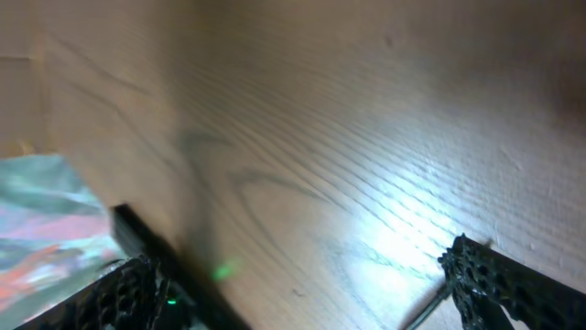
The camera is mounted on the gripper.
Operator: Say the depth of pixel [160, 79]. Use centimeters.
Robot: 31.8
Operator: What's the front-to-back distance from pixel [512, 124] to pixel [197, 281], relative to the camera in centimeters?
Robot: 22.5
Operator: Please identify which of pixel [508, 30] and pixel [364, 239] is nearest the camera.
Robot: pixel [508, 30]
Operator: How far from the camera would you say pixel [450, 33] is in centimeters?
Robot: 14.6
Operator: Estimate the camera's range to pixel [395, 80]. Use centimeters.
Robot: 16.8
